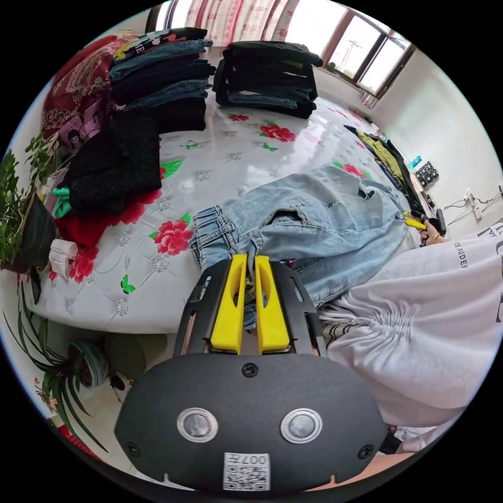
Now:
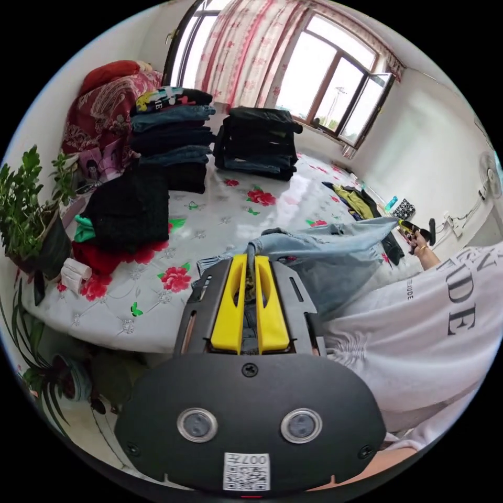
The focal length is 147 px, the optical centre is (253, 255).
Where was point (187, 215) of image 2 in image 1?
[185, 155]
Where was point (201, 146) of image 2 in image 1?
[198, 80]
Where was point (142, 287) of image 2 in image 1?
[131, 254]
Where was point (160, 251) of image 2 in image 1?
[151, 204]
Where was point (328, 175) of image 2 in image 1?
[349, 120]
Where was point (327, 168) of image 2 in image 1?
[346, 114]
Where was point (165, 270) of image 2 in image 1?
[158, 227]
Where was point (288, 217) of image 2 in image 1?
[310, 156]
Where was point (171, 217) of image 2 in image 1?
[163, 160]
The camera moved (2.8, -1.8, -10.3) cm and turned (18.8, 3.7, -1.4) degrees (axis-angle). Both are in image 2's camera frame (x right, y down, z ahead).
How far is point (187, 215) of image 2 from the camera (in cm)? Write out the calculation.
In image 1: (185, 155)
Lens distortion: too large to triangulate
Depth ≈ 49.2 cm
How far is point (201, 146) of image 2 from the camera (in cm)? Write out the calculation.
In image 1: (198, 80)
Lens distortion: too large to triangulate
Depth ≈ 55.1 cm
